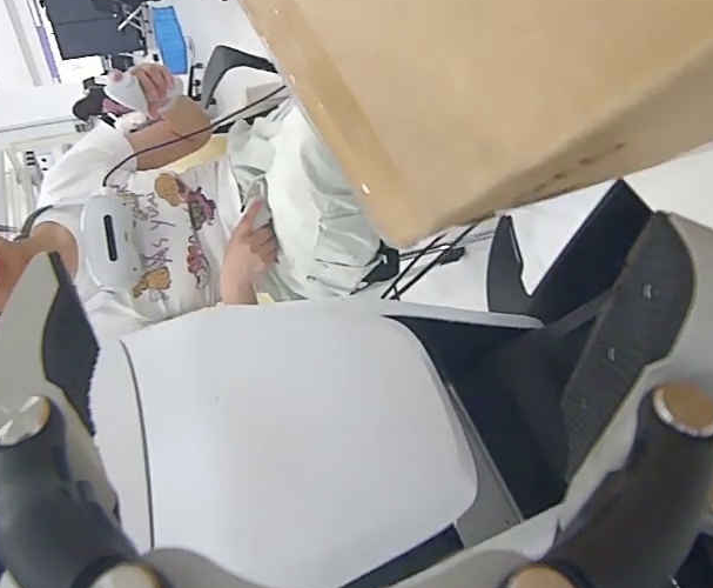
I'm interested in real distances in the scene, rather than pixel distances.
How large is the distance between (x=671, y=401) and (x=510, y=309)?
76.3cm

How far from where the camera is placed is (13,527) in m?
0.068

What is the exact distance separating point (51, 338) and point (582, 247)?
0.656 metres

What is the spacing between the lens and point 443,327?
516mm

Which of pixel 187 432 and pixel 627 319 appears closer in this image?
pixel 627 319

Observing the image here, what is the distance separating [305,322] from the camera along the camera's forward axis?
0.375 meters

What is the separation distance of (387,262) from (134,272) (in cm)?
41.4

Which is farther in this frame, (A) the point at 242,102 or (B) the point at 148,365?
(A) the point at 242,102

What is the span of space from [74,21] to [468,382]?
493.9 cm

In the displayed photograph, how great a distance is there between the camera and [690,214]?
0.258 metres

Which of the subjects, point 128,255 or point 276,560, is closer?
point 276,560

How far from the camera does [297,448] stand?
313 mm

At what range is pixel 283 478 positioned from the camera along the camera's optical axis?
0.994 feet

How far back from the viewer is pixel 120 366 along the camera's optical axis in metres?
0.322

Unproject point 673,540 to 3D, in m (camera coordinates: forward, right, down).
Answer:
(0.067, 0.036, 0.029)

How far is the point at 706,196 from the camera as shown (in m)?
0.247

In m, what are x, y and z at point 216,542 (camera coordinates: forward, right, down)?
(0.279, -0.068, 0.118)

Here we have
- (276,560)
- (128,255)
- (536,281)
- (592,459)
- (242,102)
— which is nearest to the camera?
(592,459)

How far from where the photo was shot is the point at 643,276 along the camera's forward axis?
0.094 metres

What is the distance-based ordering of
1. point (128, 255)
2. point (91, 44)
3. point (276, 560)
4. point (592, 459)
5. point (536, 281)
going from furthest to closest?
point (91, 44) → point (128, 255) → point (536, 281) → point (276, 560) → point (592, 459)

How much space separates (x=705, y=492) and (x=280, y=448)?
0.260 m

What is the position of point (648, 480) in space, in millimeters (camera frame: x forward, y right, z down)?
(70, 35, 23)
